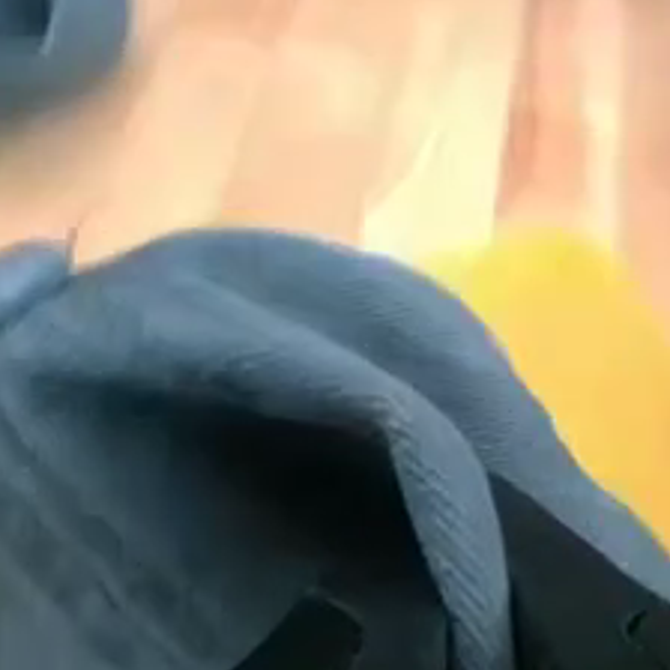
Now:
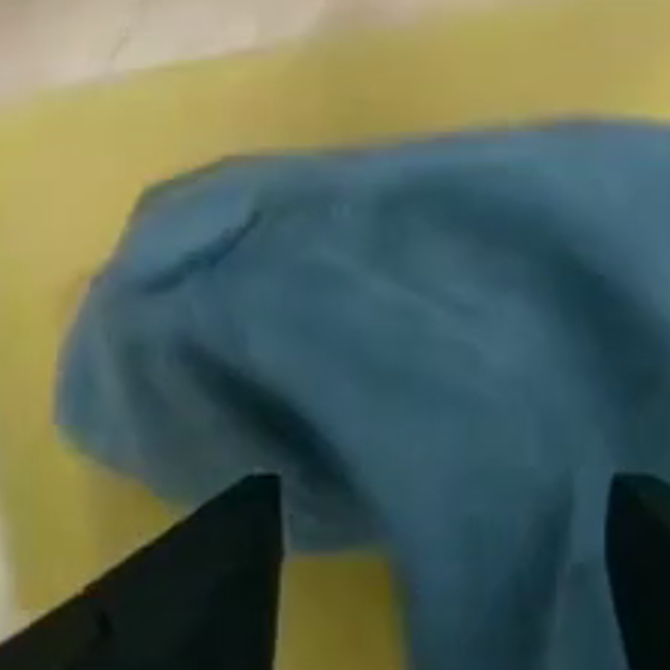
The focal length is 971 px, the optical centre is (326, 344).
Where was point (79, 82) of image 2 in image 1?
out of view
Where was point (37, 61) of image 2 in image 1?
out of view
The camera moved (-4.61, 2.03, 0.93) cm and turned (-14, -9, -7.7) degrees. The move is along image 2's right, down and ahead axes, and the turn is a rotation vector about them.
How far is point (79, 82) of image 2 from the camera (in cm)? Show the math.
Same point in image 1: out of view, so can't triangulate
Estimated depth ≈ 27.3 cm
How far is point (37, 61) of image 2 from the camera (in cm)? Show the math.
Same point in image 1: out of view, so can't triangulate
Estimated depth ≈ 27.4 cm
